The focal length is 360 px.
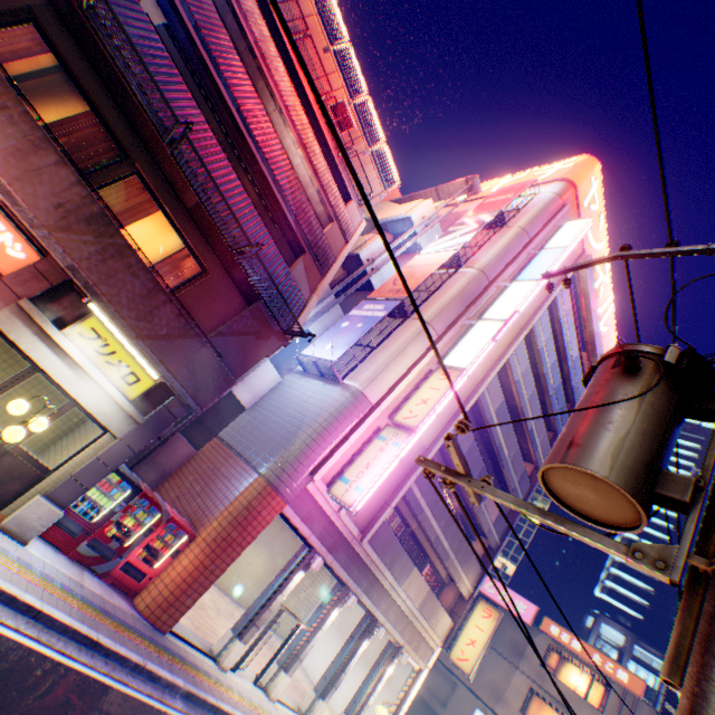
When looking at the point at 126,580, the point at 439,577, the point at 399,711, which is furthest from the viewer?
the point at 439,577

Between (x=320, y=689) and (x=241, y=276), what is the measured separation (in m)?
16.4

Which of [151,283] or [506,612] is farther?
[506,612]

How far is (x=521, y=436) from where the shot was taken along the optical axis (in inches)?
937

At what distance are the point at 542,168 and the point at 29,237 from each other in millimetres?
29822

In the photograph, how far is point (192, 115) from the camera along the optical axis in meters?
8.59

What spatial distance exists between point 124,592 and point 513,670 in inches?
1063

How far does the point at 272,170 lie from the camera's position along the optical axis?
11391mm

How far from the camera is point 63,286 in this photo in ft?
25.2

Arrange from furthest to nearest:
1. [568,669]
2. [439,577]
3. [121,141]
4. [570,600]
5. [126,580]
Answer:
[570,600], [568,669], [439,577], [126,580], [121,141]

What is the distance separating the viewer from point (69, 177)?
6.71m

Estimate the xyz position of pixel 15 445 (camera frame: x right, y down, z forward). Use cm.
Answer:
(-721, 185, 752)

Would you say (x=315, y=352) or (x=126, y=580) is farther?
(x=315, y=352)

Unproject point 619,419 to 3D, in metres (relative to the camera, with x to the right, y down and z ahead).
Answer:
(2.19, 0.52, 2.99)

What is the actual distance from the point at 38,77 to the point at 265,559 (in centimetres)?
2152

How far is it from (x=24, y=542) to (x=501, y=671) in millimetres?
29843

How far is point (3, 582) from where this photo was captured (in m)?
6.34

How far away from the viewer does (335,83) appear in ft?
58.7

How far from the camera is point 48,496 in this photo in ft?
25.7

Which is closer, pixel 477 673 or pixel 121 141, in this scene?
pixel 121 141

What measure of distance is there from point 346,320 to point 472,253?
7.70 metres

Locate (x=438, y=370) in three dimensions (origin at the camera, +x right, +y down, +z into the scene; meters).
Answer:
(3.41, 0.54, 15.05)

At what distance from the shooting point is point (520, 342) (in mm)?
20031
